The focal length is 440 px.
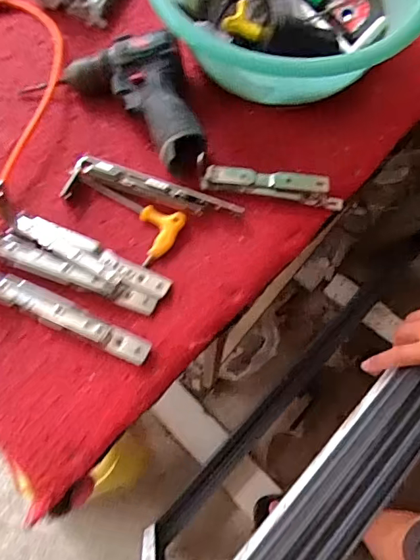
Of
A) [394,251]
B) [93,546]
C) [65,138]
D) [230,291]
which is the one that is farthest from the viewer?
[394,251]

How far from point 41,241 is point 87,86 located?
0.680 ft

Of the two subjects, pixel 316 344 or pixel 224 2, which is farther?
pixel 316 344

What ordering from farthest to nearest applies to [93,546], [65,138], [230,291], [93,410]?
[93,546] > [65,138] > [230,291] > [93,410]

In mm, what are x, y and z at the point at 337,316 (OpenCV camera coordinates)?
(379, 109, 1314)

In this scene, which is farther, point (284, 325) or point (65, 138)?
point (284, 325)

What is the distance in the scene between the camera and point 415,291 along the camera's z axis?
136.1 cm

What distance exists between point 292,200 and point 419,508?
3.368ft

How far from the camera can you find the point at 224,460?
1126mm

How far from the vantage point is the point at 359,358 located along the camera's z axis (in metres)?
1.273

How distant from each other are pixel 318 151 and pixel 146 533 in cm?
90.1

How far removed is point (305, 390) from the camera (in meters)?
1.221

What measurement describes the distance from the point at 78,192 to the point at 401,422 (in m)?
0.454

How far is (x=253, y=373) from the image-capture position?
4.022 feet

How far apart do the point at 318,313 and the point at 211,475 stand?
54.6 cm

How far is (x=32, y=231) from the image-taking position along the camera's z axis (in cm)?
46.0

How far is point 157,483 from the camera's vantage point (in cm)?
114.2

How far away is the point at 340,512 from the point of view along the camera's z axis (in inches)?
18.88

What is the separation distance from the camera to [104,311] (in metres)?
0.443

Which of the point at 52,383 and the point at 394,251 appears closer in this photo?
the point at 52,383

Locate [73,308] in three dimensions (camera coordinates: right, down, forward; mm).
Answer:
(-134, 27, 433)

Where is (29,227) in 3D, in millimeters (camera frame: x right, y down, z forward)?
(-189, -55, 462)

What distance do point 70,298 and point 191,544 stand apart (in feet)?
3.036
